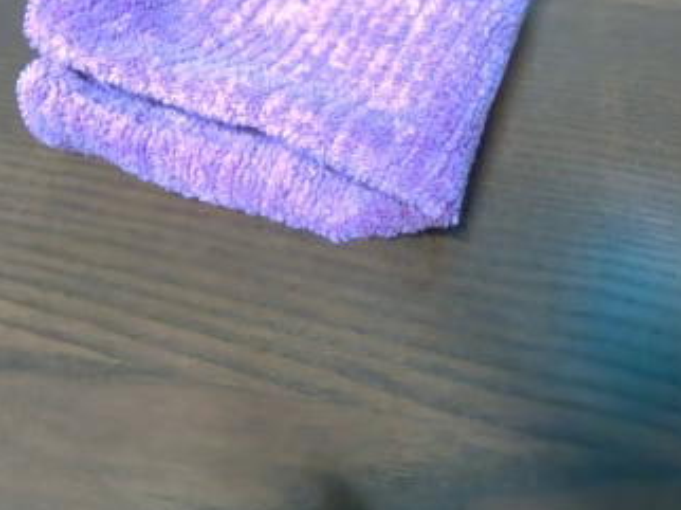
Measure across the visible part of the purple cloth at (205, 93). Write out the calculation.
True size: about 15.1 cm
Opposite edges: (20, 93), (493, 93)
Apparent size = 493 - 20 = 473 px
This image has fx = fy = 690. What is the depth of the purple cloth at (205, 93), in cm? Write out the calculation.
Distance from the camera = focal length * true size / apparent size = 690 * 15.1 / 473 = 22.0 cm
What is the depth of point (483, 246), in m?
0.214
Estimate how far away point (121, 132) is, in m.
0.215
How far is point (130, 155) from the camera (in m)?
0.220
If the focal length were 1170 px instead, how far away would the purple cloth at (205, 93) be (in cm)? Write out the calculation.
Distance from the camera = focal length * true size / apparent size = 1170 * 15.1 / 473 = 37.4 cm
